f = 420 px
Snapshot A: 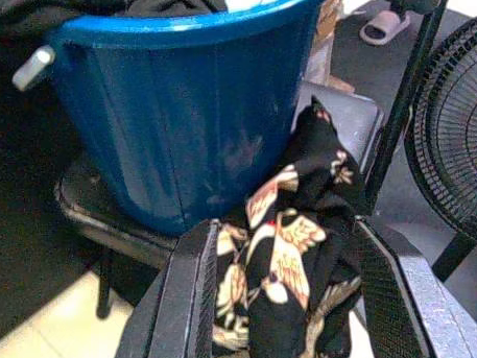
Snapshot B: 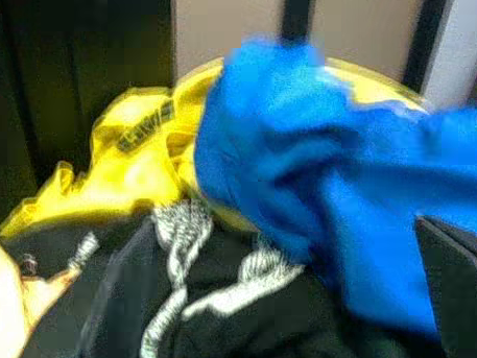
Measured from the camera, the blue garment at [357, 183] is one hundred eighty-nine millimetres away.
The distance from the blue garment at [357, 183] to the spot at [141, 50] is two hundred thirty-two millimetres.
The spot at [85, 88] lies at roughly three hundred thirty-two millimetres from the camera.
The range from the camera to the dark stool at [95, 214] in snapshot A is five hundred four millimetres.
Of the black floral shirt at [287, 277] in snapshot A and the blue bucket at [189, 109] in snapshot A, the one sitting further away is the black floral shirt.
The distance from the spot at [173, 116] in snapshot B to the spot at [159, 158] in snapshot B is thirty-seven millimetres.
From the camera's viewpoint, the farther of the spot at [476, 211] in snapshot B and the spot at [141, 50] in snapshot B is the spot at [141, 50] in snapshot B.
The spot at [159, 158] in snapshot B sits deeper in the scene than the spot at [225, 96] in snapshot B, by fifty-five millimetres.
